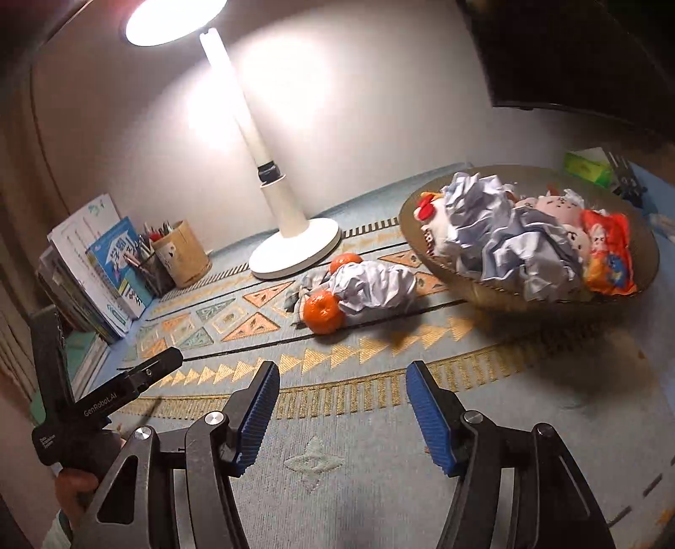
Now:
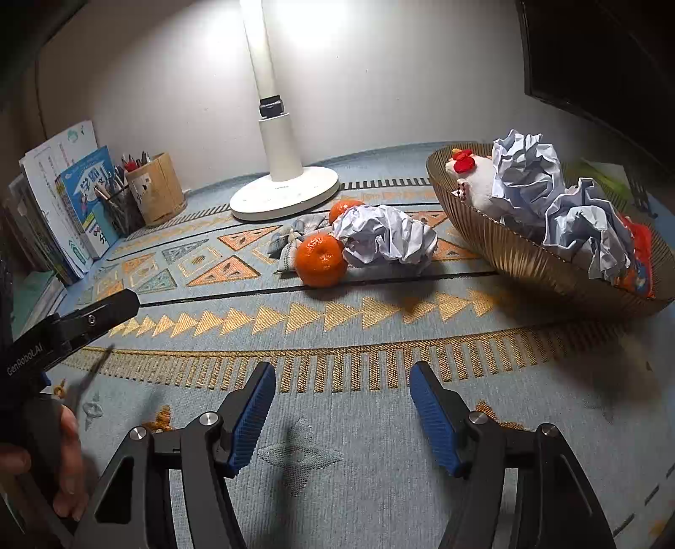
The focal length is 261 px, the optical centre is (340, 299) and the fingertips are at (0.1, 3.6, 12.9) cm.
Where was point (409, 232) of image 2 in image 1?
[386, 281]
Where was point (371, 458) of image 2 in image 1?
[366, 462]
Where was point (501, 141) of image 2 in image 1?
[448, 187]
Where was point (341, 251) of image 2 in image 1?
[337, 304]
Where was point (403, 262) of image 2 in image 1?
[383, 307]
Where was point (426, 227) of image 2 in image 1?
[404, 272]
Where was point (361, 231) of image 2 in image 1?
[346, 288]
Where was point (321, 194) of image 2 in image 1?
[325, 246]
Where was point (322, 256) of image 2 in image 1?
[323, 310]
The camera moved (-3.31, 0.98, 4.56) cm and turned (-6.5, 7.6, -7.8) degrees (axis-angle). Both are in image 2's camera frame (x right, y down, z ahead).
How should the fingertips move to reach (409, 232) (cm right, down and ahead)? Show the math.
In image 1: (386, 281)
Lens distortion: small
Without the rotation = (386, 281) rotated by (6.5, -7.6, 7.8) degrees = (355, 256)
Disparity in x = 355 - 409 = -54 px
Pixels from centre = 355 - 340 = 15 px
Depth = (focal length * move right - pixels from centre * move ahead) / disparity = (261 * (-3.31) - 15 * 4.56) / (-54) = (-863.91 - 68.4) / (-54) = -932.31 / (-54) = 17.3 cm
Right of the camera: about 4.7 cm
Down from the camera: about -4.6 cm
Offset = (right, down, depth) - fingertips = (4.7, -4.6, 17.3) - (0.1, 3.6, 12.9) = (4.6, -8.2, 4.4) cm
Between the fingers? no
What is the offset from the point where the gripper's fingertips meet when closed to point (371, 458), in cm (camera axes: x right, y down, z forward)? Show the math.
In image 1: (366, 462)
Lens distortion: too large to triangulate
Depth by eye: about 11.3 cm
Right of the camera: about 1.6 cm
Down from the camera: about 8.0 cm
Offset = (right, down, depth) - fingertips = (1.6, 8.0, 11.3) - (0.1, 3.6, 12.9) = (1.5, 4.4, -1.6) cm
Between the fingers? no
